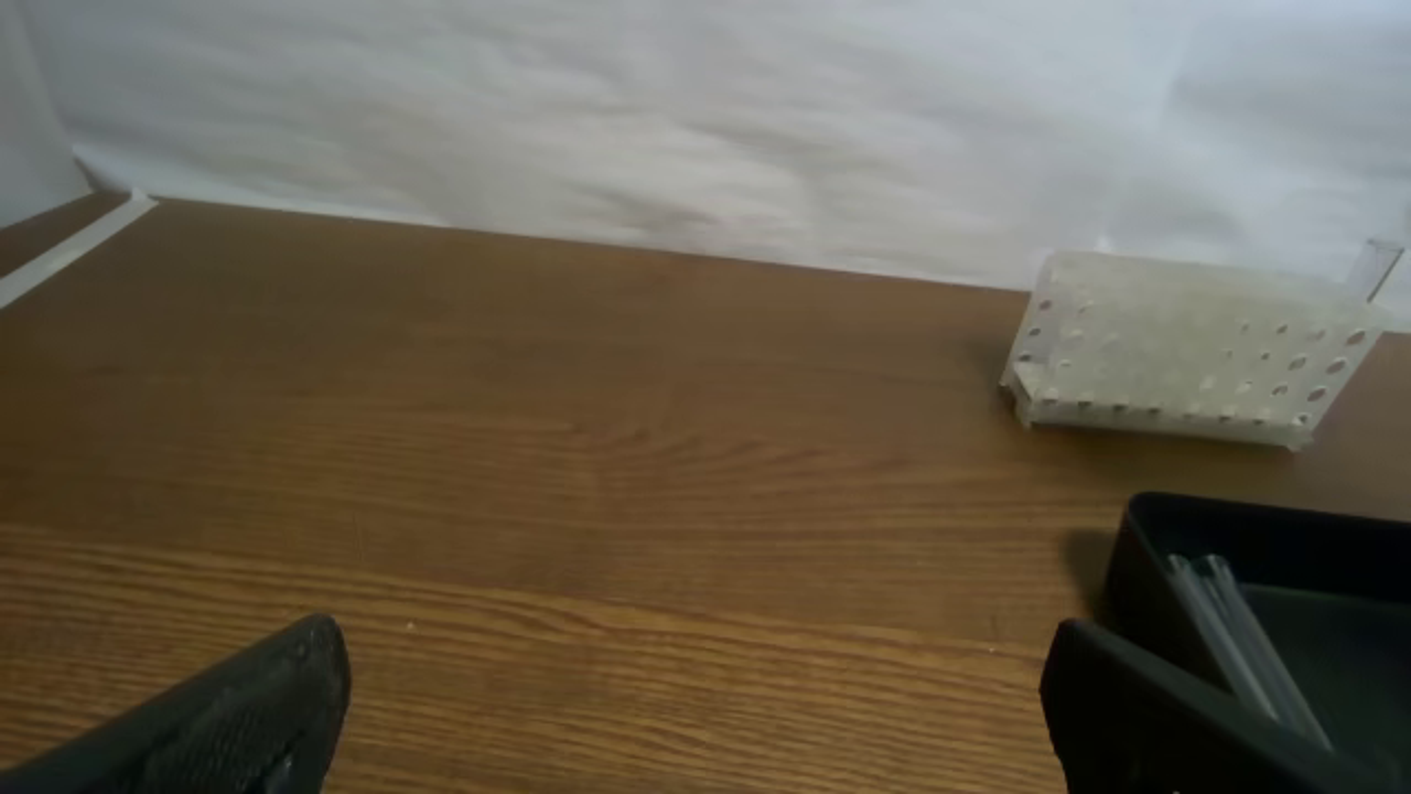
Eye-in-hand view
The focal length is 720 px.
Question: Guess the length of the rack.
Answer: ~0.202 metres

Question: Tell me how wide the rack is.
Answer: ~0.105 metres

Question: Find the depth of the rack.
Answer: ~0.427 metres

